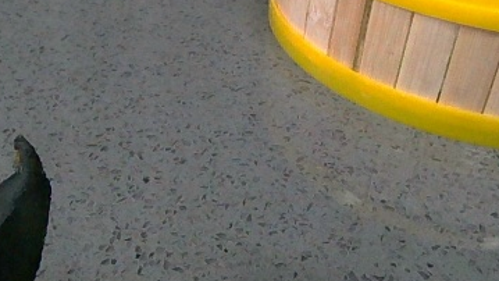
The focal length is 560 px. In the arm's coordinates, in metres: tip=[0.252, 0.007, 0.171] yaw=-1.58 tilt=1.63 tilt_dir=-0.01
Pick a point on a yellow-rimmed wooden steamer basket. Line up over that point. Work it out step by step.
Yellow-rimmed wooden steamer basket: pixel (474, 63)
Spot straight below the gripper: below the image
Offset right in the image ≈ 0.088 m
Offset up in the image ≈ 0.110 m
Image right, in the arm's axes = (cos(yaw), sin(yaw)) = (cos(-1.58), sin(-1.58)) = (-0.009, -1.000)
Image up, in the arm's axes = (-sin(yaw), cos(yaw)) = (1.000, -0.009)
Move = offset right · image right + offset up · image up = 0.088 · (-0.009, -1.000) + 0.110 · (1.000, -0.009) = (0.109, -0.089) m
Target = tip + move = (0.252, 0.007) + (0.109, -0.089) = (0.361, -0.082) m
Distance to move = √(0.109² + (-0.089)²) = 0.141 m
Already lined up (within 0.02 m)? 0.141 ≥ 0.02, so no
